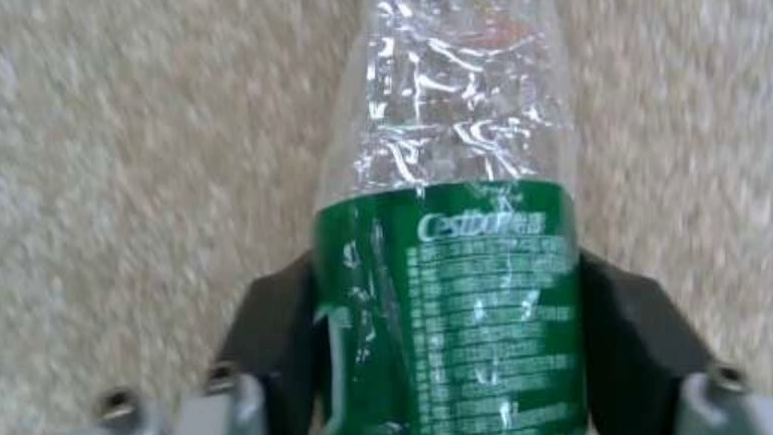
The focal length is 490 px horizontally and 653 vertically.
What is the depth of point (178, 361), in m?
0.172
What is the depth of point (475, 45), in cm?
10.6
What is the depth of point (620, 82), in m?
0.185
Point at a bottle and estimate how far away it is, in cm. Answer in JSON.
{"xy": [447, 243], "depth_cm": 9.8}
